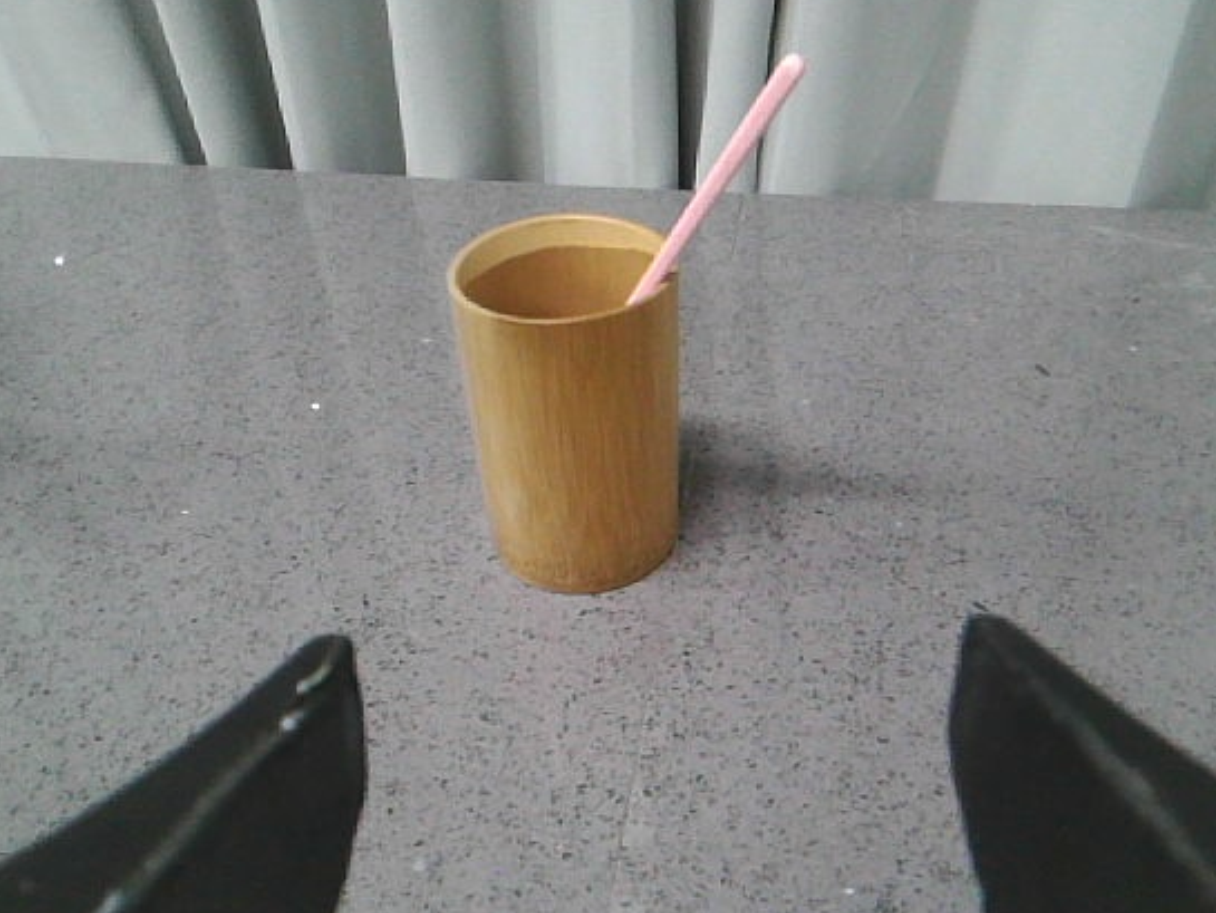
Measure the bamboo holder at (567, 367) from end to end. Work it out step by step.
Actual size: about 14.7 cm
Endpoints: (550, 215), (612, 587)
Size in the image = sqrt((612 - 550)^2 + (587 - 215)^2) = 377 px
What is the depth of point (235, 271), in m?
0.653
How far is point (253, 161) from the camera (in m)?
0.792
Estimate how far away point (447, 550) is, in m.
0.459
